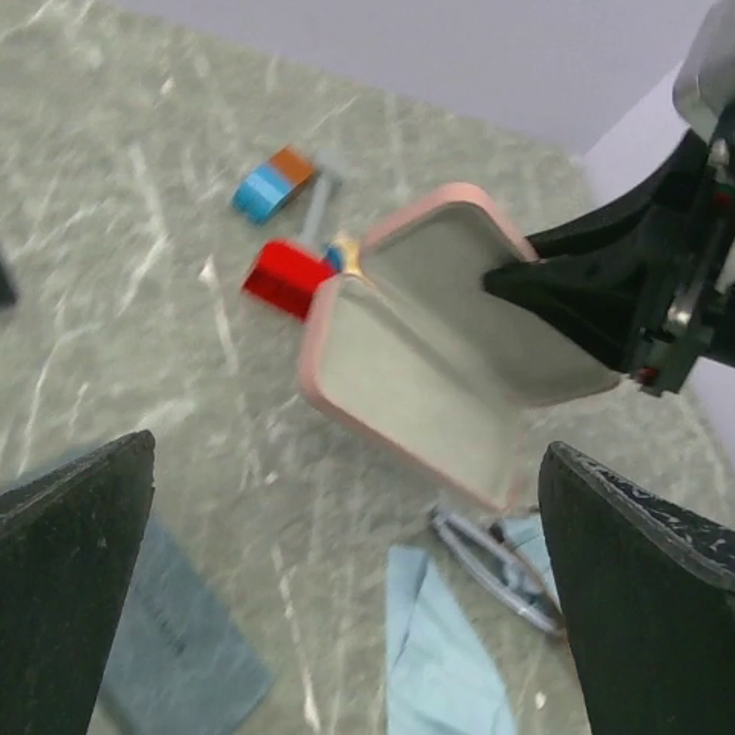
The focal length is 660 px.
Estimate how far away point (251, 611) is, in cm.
38.2
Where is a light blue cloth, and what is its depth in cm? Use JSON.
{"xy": [447, 697], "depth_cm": 41.8}
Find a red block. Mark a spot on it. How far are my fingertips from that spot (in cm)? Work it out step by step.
Where the fingertips would meet: at (344, 449), depth ≈ 14.9 cm
Red block: at (285, 276), depth ≈ 48.4 cm
Ahead = object depth - fingertip depth = 48.4 - 14.9 = 33.5 cm
Right of the fingertips ≈ -5.7 cm
Down from the fingertips ≈ -8.7 cm
Straight-line distance = √(ahead² + right² + down²) = √(33.5² + (-5.7)² + (-8.7)²) = 35.1 cm
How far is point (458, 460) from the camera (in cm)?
32.9
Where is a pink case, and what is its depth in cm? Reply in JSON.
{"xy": [429, 360], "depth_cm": 35.0}
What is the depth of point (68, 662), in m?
0.11
